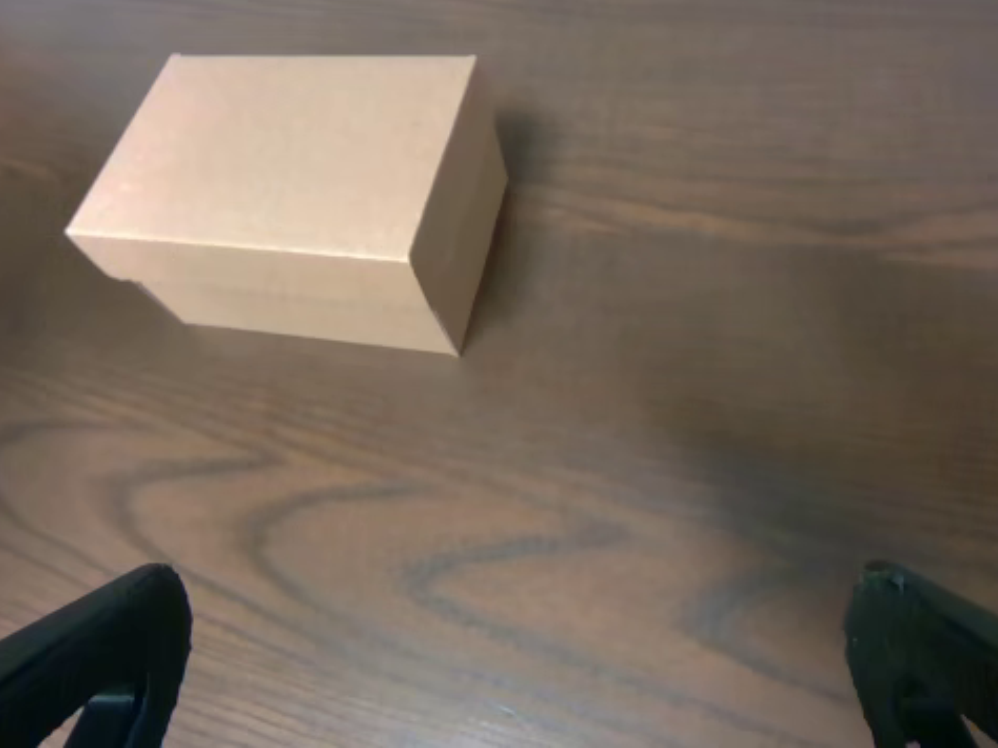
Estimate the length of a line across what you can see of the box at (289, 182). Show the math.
Physical span ≈ 15.6 cm
Endpoints: (272, 330), (304, 57)
Span in pixels = sqrt((304 - 272)^2 + (330 - 57)^2) = 275 px
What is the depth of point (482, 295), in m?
0.412
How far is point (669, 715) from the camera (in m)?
0.295
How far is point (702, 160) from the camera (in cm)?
42.8
